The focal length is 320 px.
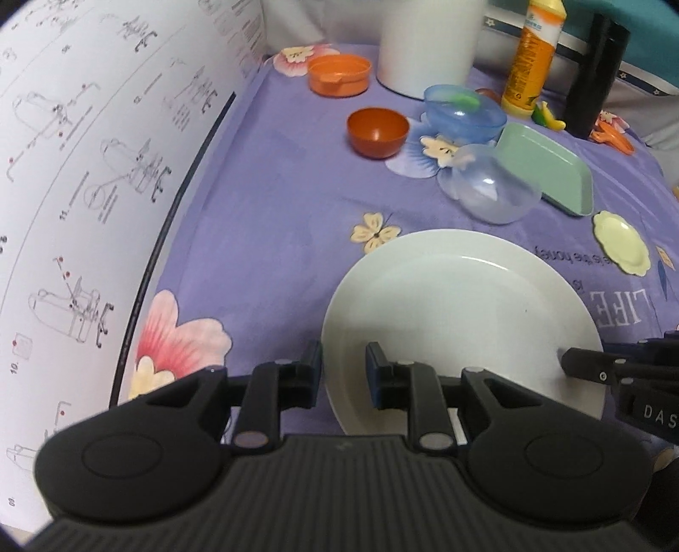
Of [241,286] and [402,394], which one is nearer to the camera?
[402,394]

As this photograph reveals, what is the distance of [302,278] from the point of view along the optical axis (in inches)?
9.54

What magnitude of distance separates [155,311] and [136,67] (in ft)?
0.83

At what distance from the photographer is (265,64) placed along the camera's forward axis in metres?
0.43

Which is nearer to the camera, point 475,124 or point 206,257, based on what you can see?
point 206,257

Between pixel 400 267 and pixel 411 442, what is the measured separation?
0.478ft

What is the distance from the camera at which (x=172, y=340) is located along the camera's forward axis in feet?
0.71

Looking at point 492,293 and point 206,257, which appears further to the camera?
point 206,257

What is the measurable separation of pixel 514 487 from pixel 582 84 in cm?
56.2

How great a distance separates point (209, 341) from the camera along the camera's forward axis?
0.22 metres

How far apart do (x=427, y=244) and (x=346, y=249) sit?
73mm

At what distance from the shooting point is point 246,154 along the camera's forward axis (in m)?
0.31

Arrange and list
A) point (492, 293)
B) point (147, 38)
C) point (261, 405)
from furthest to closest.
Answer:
point (147, 38), point (492, 293), point (261, 405)

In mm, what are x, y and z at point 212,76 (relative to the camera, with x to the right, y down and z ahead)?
(-168, -253, 325)

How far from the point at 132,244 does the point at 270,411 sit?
0.857 ft

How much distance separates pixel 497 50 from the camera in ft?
1.32

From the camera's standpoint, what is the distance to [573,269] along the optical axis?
24.8 cm

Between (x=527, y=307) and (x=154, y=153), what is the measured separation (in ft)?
1.18

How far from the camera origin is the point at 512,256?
0.20 metres

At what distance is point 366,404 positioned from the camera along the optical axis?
154 mm

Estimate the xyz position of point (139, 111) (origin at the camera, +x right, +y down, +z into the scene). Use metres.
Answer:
(-0.205, -0.163, 0.239)

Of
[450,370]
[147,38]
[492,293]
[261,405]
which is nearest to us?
[261,405]

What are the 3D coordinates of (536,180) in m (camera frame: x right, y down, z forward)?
(0.231, -0.109, 0.315)
